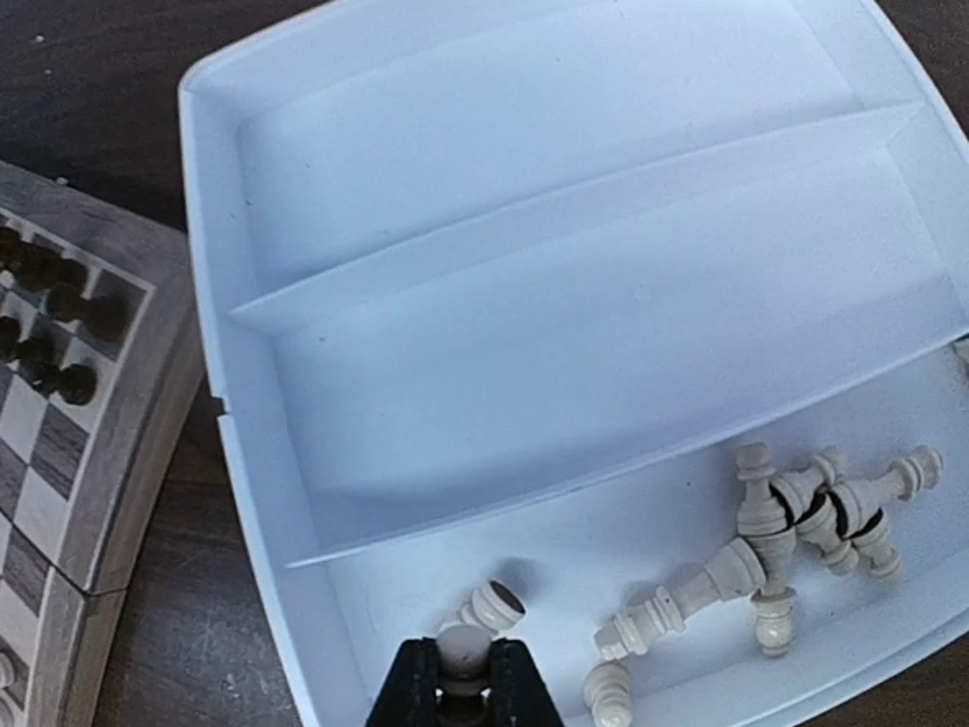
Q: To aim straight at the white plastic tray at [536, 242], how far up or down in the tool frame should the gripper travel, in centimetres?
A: up 5 cm
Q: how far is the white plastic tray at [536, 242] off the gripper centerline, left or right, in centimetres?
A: right 3 cm
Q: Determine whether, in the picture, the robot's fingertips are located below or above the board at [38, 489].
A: below
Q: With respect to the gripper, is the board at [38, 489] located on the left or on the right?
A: left
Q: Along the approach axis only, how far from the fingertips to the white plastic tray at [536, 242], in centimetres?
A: 12 cm
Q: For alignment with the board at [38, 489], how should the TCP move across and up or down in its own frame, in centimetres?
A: left 17 cm, then down 3 cm
